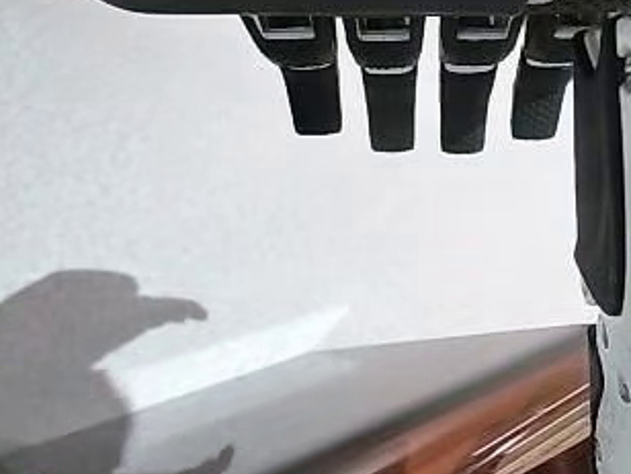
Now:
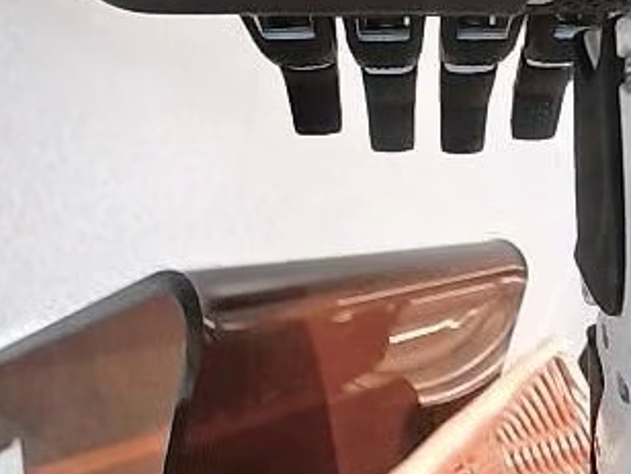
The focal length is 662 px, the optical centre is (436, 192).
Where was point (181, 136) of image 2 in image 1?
[233, 149]
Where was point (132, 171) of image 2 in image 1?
[180, 197]
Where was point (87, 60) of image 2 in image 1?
[125, 73]
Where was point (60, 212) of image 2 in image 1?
[103, 255]
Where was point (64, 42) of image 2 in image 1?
[99, 54]
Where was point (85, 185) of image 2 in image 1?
[128, 220]
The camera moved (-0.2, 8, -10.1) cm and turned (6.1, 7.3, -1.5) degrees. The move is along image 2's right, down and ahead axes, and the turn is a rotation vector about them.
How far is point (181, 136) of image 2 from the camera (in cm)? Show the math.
Same point in image 1: (233, 149)
Lens distortion: small
Without the rotation = (233, 149) rotated by (-6.1, -7.3, 1.5) degrees = (137, 213)
Parallax in y = 213 - 136 = 77 px
Pixels from centre = 213 - 192 = 21 px
Depth = (focal length · move down - pixels from centre · move ahead) / parallax = (662 · 8 - 21 · (-10.1)) / 77 = (5296 - (-212.1)) / 77 = 5508.1 / 77 = 71.5 cm
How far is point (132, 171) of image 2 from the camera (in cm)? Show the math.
Same point in image 1: (180, 197)
Lens distortion: small
Without the rotation = (180, 197) rotated by (-6.1, -7.3, 1.5) degrees = (74, 262)
Parallax in y = 262 - 171 = 91 px
Pixels from centre = 262 - 192 = 70 px
Depth = (focal length · move down - pixels from centre · move ahead) / parallax = (662 · 8 - 70 · (-10.1)) / 91 = (5296 - (-707)) / 91 = 6003 / 91 = 66.0 cm
